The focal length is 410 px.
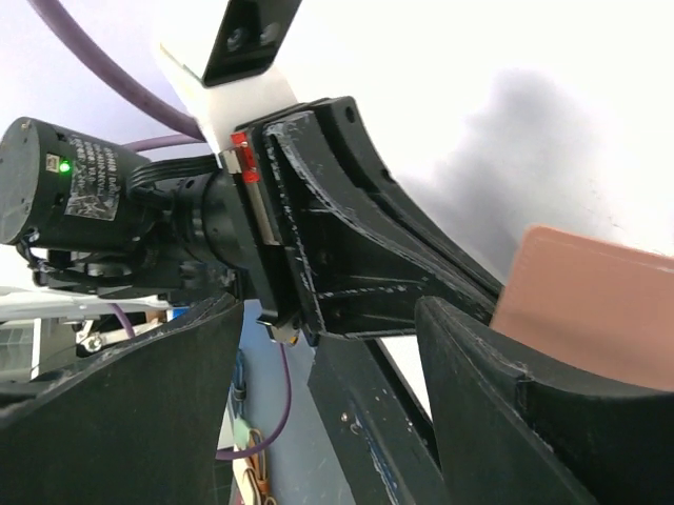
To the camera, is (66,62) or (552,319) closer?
(552,319)

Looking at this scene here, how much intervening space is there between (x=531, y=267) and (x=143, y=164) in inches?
6.99

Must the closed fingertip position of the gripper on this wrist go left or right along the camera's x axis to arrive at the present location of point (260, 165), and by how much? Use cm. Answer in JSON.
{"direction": "left", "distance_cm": 2.6}

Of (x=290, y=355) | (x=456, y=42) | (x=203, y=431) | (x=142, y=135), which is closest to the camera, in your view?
(x=203, y=431)

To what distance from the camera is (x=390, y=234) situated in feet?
0.55

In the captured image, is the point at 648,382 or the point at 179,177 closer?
the point at 648,382

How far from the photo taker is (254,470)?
62.2 centimetres

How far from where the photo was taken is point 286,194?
0.546 feet

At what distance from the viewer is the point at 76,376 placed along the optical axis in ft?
0.23

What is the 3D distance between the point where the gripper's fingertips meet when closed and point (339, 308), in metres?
0.04

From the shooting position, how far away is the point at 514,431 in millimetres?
69

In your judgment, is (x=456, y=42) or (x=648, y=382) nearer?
(x=648, y=382)

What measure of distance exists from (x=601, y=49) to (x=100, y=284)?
0.29 m

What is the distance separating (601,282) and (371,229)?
0.261 ft

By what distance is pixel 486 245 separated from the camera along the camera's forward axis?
22.8cm

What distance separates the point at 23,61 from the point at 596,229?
671 millimetres

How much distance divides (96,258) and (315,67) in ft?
1.03

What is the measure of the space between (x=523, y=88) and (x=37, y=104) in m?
0.63

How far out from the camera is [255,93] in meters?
0.17

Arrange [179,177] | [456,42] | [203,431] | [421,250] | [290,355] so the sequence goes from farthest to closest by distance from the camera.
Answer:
[290,355] → [456,42] → [179,177] → [421,250] → [203,431]

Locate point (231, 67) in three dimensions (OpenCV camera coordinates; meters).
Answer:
(-0.039, -0.069, 0.157)

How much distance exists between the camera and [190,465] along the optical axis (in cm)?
9.8

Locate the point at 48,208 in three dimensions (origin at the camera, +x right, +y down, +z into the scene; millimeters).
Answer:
(-117, -17, 168)

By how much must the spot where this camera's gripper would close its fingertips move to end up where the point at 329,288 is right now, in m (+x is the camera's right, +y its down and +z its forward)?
(0.000, -0.001, 0.037)

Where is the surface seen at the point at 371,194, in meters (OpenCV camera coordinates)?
(0.016, -0.024, 0.181)

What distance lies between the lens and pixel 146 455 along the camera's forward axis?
0.246 feet

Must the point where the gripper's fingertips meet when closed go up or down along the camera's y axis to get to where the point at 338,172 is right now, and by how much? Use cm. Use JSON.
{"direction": "up", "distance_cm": 5.0}
